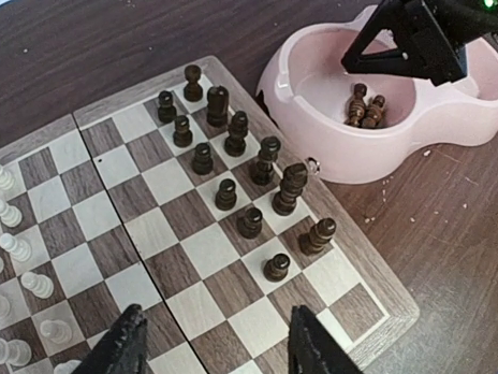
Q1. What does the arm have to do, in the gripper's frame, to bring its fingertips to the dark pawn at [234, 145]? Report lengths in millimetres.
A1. 12 millimetres to the right, 32 millimetres down, 179 millimetres forward

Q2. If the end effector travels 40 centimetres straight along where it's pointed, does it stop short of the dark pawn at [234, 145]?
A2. nope

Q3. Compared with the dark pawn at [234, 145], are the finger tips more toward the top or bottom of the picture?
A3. bottom

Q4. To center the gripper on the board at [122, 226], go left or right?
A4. left

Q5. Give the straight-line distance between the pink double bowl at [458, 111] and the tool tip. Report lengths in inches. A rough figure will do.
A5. 12 inches

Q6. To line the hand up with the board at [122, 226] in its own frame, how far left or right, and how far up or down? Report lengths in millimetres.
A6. 67 millimetres to the left, 71 millimetres down

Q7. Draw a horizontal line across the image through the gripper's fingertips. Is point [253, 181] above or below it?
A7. above

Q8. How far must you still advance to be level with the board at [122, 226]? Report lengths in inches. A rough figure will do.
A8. 5 inches

